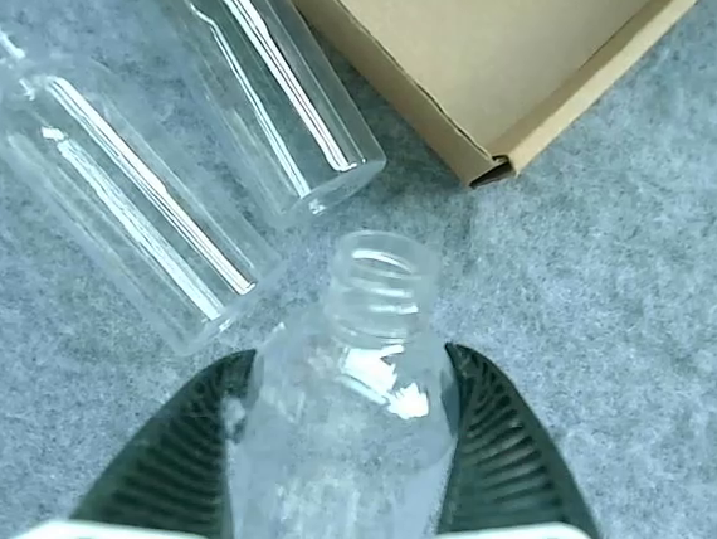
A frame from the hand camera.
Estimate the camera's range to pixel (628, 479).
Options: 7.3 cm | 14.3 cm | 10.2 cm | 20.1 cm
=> 20.1 cm
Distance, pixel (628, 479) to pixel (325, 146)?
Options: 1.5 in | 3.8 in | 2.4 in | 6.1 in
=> 6.1 in
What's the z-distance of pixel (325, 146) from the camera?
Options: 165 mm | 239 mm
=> 165 mm
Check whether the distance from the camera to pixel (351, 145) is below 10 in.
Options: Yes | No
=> Yes
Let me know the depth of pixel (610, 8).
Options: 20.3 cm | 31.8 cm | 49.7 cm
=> 20.3 cm
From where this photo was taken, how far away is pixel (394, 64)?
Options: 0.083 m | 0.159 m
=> 0.159 m
